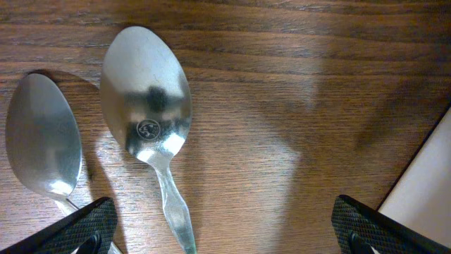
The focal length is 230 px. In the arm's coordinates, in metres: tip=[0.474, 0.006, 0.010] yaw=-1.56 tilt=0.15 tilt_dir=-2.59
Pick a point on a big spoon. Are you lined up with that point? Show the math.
Big spoon: pixel (146, 92)
Spot straight below the gripper: (221, 177)
Offset right in the image ≈ -0.024 m
Offset up in the image ≈ 0.049 m
Image right, in the arm's axes = (cos(yaw), sin(yaw)) = (cos(-1.56), sin(-1.56)) = (0.011, -1.000)
Image up, in the arm's axes = (-sin(yaw), cos(yaw)) = (1.000, 0.011)
Move = offset right × image right + offset up × image up = -0.024 × (0.011, -1.000) + 0.049 × (1.000, 0.011) = (0.049, 0.025) m
Target = tip + move = (0.474, 0.006) + (0.049, 0.025) = (0.523, 0.031) m
Distance to move = √(0.049² + 0.025²) = 0.055 m
Lined up (within 0.02 m)? 0.055 ≥ 0.02, so no
